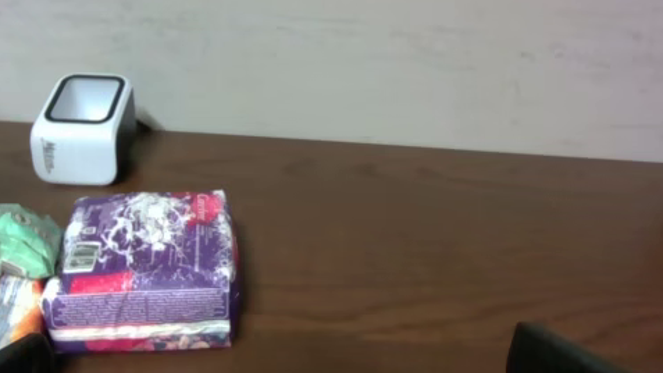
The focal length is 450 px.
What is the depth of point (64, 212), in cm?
43.3
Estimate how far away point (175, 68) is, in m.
0.571
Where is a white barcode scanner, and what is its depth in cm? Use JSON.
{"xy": [84, 127], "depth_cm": 45.4}
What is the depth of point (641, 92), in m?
0.554
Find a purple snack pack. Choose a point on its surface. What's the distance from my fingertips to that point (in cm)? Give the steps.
Where the fingertips would meet: at (271, 372), depth ≈ 9.5 cm
Purple snack pack: at (139, 297), depth ≈ 27.0 cm
Ahead = object depth - fingertip depth = 27.0 - 9.5 = 17.5 cm
Right of the fingertips ≈ -8.0 cm
Down from the fingertips ≈ 1.9 cm
Total distance = √(ahead² + right² + down²) = √(17.5² + (-8.0)² + 1.9²) = 19.3 cm
